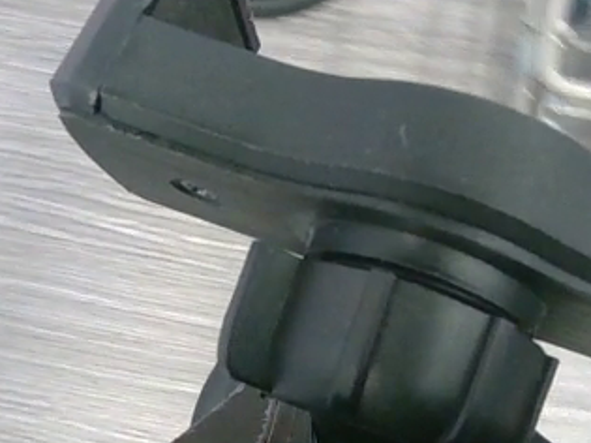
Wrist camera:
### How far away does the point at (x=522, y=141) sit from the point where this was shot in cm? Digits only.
6.9

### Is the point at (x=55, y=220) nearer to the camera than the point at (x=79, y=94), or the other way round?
point at (x=79, y=94)

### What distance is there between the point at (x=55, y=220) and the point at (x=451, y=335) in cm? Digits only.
30.8

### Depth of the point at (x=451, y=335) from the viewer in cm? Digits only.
7.4

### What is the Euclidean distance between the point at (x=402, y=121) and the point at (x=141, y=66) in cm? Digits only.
2.9

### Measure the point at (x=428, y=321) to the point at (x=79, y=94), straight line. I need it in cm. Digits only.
4.4

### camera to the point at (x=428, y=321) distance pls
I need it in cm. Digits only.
7.4

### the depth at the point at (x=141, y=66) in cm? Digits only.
8.1

